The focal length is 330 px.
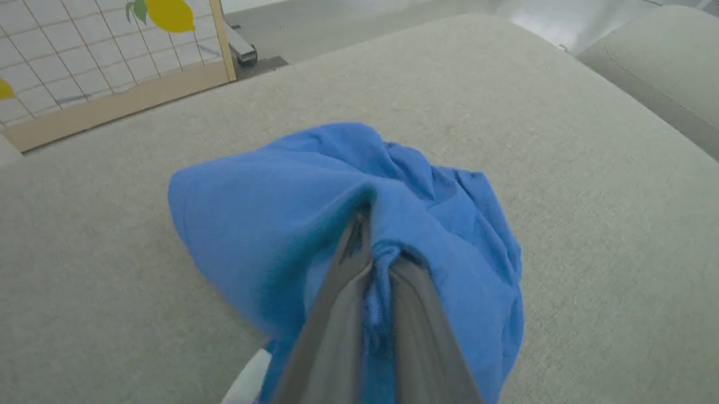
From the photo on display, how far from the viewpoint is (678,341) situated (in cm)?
20.9

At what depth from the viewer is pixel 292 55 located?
92.4 cm

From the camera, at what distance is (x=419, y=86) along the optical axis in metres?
0.330

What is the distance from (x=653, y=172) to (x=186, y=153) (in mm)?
425

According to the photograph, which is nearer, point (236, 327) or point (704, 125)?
point (236, 327)

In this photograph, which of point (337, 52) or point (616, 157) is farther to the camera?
point (337, 52)

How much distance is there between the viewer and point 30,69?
0.544 metres

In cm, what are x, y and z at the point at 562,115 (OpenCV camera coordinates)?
(21.6, -9.3, 33.2)

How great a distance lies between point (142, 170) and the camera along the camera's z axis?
0.772ft

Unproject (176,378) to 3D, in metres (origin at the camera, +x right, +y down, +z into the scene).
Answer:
(-0.093, 0.090, 0.164)

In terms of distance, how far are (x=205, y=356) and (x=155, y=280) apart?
0.056 metres

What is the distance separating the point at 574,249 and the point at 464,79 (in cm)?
20.9

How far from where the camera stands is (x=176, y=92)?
0.741 m

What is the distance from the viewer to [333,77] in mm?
327

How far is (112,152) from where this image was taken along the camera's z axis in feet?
0.803

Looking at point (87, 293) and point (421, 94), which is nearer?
point (87, 293)

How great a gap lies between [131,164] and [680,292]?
0.423 metres
